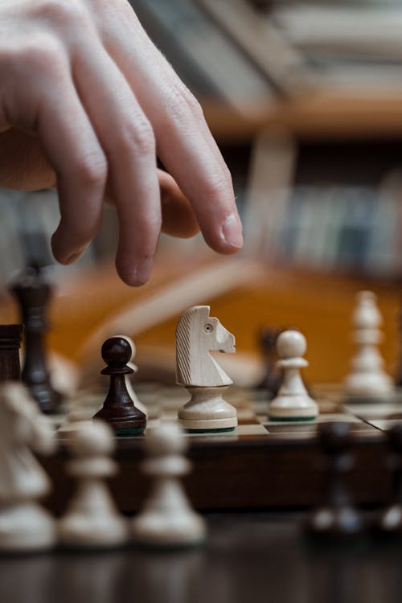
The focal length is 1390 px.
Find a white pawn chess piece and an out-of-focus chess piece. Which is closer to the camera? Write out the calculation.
White pawn chess piece: pixel (92, 491), depth ≈ 45.1 cm
Out-of-focus chess piece: pixel (35, 335), depth ≈ 73.1 cm
Comparison: 45.1 < 73.1
Closer: white pawn chess piece
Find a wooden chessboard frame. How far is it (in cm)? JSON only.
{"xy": [252, 461], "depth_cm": 51.2}
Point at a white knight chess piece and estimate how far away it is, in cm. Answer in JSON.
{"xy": [203, 371], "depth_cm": 57.7}
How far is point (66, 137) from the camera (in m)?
0.50
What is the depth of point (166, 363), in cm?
89.4
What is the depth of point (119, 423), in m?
0.57
